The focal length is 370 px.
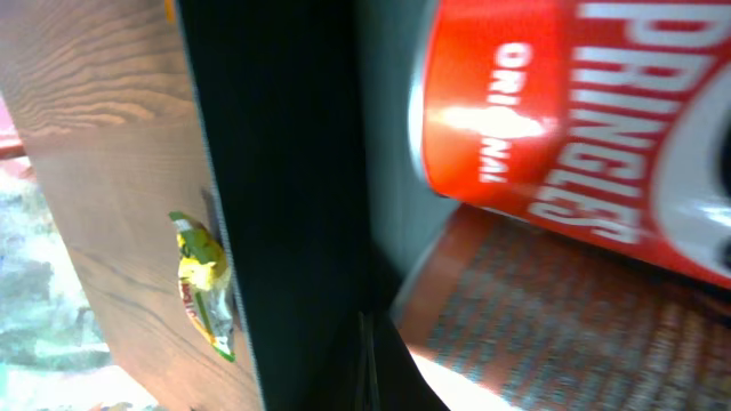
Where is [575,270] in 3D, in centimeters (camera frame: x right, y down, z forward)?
(5.0, 1.6, 8.7)

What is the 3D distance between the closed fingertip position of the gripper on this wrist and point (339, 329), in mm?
80

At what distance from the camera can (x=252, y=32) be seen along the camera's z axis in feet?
0.365

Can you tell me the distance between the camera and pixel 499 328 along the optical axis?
0.084 metres

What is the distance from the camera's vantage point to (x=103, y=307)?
0.634m

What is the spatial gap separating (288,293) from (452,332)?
2.84 inches

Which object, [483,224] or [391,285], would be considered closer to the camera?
[483,224]

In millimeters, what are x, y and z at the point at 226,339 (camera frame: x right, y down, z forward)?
(-109, 109, 297)

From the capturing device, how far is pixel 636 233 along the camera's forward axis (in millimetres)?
62

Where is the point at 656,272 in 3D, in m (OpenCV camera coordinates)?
(0.068, 0.016, 0.085)

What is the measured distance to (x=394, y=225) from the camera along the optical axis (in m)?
0.174

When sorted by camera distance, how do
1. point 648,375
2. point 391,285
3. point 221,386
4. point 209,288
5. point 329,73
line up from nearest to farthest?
1. point 648,375
2. point 329,73
3. point 391,285
4. point 209,288
5. point 221,386

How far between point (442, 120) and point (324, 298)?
0.109 meters

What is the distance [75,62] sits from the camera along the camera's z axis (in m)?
0.351

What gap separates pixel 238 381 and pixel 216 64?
346mm

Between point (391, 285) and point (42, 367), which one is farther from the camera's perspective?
point (42, 367)

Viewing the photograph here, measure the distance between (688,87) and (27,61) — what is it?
24.17 inches

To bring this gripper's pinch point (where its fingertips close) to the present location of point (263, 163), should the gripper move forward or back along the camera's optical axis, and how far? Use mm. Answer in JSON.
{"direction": "forward", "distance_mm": 27}

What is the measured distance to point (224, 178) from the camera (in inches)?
4.37

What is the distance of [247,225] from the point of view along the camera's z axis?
12.0 centimetres

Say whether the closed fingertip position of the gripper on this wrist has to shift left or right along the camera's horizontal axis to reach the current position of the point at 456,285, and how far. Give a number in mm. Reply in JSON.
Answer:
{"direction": "right", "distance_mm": 24}

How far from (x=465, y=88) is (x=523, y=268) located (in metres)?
0.049

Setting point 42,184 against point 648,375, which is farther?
point 42,184

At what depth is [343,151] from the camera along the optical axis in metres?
0.155

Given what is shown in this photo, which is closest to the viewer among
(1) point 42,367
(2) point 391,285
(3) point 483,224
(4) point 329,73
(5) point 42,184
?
(3) point 483,224

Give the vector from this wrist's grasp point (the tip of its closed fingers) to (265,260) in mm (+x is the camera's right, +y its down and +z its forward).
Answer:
(-33, -15, 34)

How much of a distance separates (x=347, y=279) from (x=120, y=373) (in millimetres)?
1115
